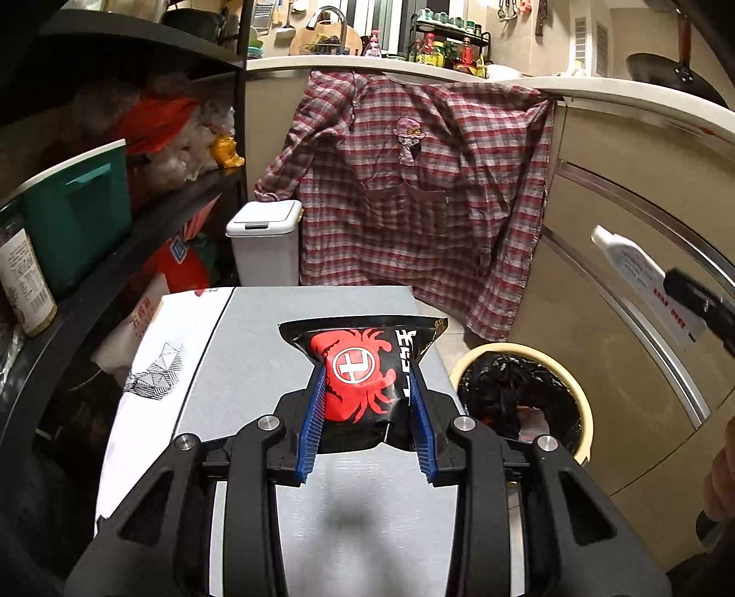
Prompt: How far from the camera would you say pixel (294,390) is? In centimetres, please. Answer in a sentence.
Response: Pixel (294,390) sits about 34.5cm away.

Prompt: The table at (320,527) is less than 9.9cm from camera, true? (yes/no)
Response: no

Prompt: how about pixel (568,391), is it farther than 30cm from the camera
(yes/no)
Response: yes

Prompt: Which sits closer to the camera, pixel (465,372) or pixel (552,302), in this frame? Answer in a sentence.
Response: Pretty sure it's pixel (465,372).

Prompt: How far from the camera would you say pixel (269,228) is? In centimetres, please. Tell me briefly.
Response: Looks like 67.9cm.

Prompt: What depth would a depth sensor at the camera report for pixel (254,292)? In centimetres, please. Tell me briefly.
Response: 50.0cm, roughly.

